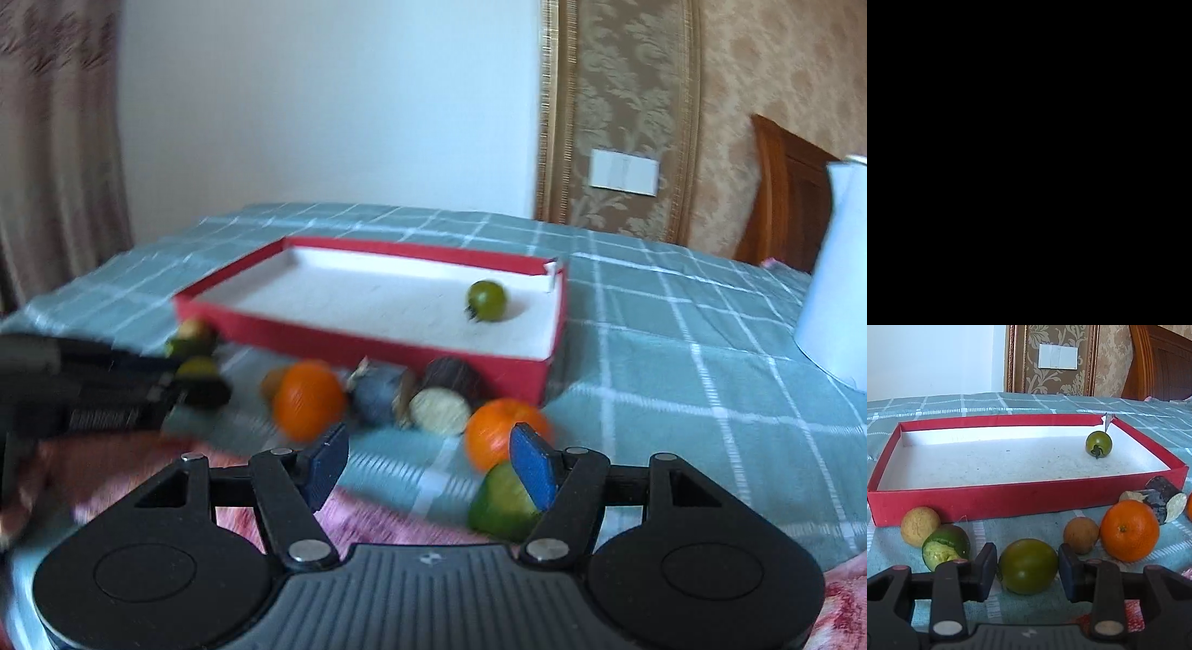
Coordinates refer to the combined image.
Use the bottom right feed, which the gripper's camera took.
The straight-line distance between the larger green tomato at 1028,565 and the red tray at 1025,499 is 85 millimetres.
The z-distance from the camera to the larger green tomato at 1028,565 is 138 millimetres.
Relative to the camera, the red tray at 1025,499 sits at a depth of 217 millimetres.
